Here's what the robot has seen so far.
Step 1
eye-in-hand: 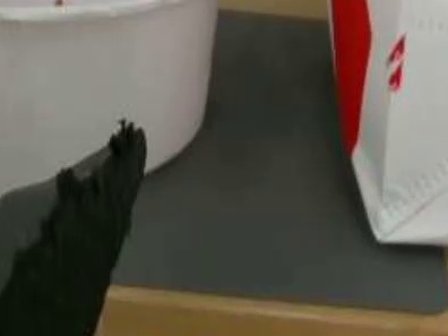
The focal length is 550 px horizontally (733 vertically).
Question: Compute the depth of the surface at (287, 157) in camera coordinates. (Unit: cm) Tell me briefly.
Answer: Roughly 39.0 cm.

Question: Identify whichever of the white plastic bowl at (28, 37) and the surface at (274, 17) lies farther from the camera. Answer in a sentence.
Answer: My answer is the surface at (274, 17).

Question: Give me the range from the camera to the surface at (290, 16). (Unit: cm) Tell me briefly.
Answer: 62.5 cm or so.

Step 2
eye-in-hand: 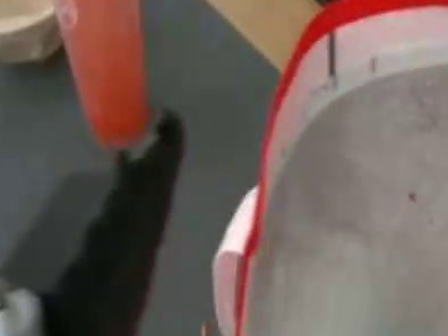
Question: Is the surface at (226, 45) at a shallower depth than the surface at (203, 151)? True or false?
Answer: false

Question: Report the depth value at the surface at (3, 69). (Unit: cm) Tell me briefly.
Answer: Estimated at 62.0 cm.

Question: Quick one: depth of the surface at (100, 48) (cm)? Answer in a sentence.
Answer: It's roughly 49.0 cm from the lens.

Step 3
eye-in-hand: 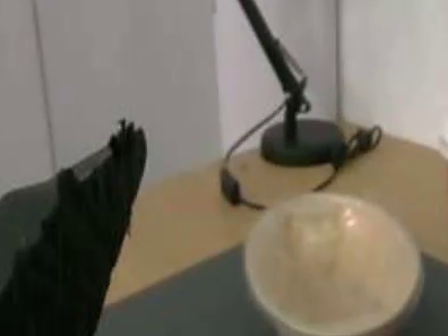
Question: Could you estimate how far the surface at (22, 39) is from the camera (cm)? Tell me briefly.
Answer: Depth: 115.1 cm.

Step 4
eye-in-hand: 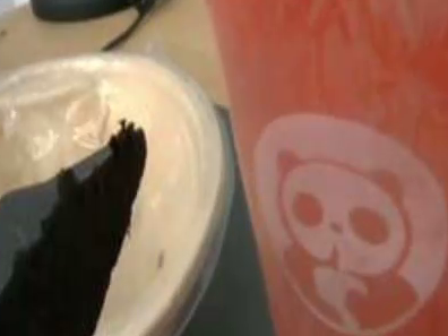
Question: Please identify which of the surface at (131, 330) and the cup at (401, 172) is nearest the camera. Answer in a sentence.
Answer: I'd say the cup at (401, 172).

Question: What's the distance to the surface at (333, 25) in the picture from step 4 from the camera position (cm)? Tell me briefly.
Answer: About 7.0 cm.

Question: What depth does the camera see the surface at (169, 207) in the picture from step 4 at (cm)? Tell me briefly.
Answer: 25.4 cm, roughly.

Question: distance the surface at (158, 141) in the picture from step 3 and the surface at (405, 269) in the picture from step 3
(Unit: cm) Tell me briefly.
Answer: Around 94.9 cm.

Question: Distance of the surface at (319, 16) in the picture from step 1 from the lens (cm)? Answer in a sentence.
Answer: The camera is 63.1 cm from the surface at (319, 16) in the picture from step 1.

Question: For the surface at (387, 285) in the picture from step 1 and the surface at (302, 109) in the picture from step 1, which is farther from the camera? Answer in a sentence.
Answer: The surface at (302, 109) in the picture from step 1 is further away.

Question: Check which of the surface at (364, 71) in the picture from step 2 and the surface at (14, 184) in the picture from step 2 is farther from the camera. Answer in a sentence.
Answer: The surface at (14, 184) in the picture from step 2 is farther.

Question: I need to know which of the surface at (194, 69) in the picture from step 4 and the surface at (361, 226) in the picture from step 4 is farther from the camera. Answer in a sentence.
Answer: The surface at (194, 69) in the picture from step 4 is more distant.

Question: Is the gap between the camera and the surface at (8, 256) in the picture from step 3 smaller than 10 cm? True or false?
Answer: true

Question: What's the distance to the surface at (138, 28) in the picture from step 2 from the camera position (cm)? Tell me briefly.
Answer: 51.4 cm, roughly.

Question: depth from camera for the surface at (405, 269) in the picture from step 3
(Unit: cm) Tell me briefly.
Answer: Roughly 44.3 cm from the viewpoint.

